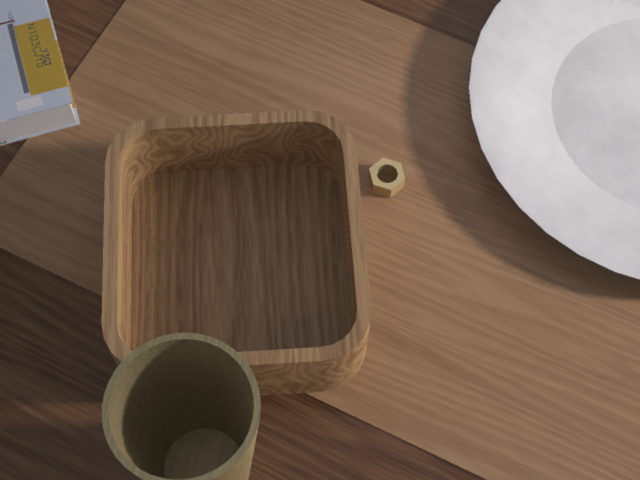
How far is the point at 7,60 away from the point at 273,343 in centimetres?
23.8

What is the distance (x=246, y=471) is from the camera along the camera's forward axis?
50.2cm

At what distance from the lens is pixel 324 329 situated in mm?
586

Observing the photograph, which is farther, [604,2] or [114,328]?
[604,2]

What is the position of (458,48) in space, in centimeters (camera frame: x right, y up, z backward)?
(8.8, 12.2, -67.2)

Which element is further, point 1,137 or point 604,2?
point 604,2

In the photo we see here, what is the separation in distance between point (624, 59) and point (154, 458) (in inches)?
14.95

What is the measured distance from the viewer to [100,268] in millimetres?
603

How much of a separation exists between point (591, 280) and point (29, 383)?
0.320m

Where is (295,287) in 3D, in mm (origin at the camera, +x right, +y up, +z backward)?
(-14, -27, -596)

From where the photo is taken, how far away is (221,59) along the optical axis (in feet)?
2.185

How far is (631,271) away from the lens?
587 millimetres

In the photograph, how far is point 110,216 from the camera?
0.559 metres

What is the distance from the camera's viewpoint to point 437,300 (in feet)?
1.959

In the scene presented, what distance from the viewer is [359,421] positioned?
567 millimetres

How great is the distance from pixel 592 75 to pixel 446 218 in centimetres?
13.8

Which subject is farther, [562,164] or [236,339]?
[562,164]
